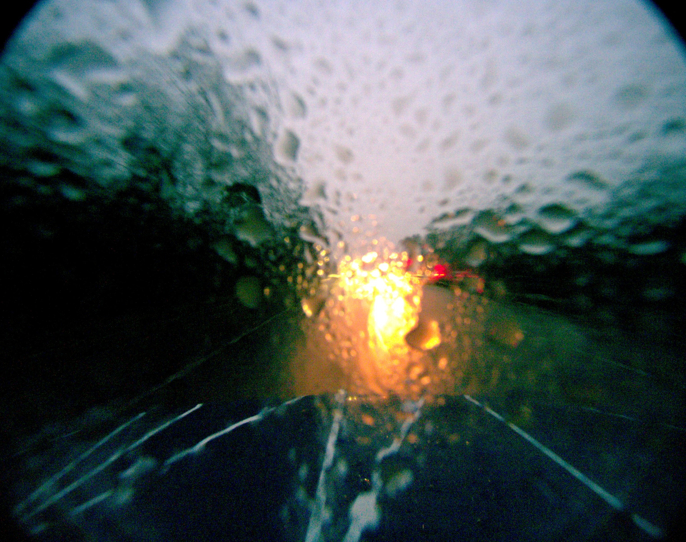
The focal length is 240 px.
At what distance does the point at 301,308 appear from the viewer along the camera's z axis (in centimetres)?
1113

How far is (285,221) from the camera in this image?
4930 cm

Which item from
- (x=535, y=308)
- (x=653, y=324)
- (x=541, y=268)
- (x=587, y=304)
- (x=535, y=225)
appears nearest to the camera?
(x=653, y=324)

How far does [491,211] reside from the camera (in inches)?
2121

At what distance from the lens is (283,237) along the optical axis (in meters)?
53.1

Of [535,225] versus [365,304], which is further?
[535,225]

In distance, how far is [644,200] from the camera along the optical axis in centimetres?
2407

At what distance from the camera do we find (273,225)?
59424 millimetres

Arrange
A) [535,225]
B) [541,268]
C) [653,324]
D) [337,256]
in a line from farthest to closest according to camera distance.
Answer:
[535,225] → [541,268] → [653,324] → [337,256]

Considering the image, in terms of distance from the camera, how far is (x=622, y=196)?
24.8 metres

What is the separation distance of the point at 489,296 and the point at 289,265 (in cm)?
3507

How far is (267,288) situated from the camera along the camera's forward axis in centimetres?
2697

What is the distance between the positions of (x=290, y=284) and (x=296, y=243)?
2260cm

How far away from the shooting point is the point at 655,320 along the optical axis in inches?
311

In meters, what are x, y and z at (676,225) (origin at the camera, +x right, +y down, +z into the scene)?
(31.84, -4.60, 23.08)

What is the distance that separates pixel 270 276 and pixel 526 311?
25.9 m

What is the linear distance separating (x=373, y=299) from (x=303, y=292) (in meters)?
7.33

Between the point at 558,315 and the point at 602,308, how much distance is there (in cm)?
215

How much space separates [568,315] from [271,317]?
11.3m

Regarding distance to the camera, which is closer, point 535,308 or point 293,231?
point 535,308

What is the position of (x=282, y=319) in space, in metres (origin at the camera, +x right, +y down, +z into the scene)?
(-2.26, 1.66, 8.83)

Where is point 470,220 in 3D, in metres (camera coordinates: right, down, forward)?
(31.76, -13.45, 60.48)

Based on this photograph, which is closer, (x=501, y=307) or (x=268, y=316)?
(x=268, y=316)
